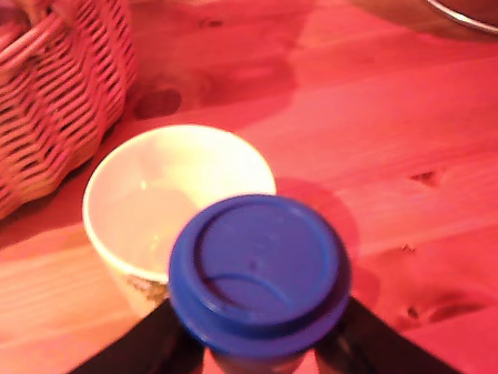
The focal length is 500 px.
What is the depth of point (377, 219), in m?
0.30
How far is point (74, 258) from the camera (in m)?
0.28
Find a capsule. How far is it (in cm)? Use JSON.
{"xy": [257, 278], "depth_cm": 9.0}
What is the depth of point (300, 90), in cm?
37.2
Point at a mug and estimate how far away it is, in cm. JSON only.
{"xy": [145, 199], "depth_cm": 25.6}
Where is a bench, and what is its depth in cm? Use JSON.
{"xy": [456, 128], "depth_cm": 35.1}
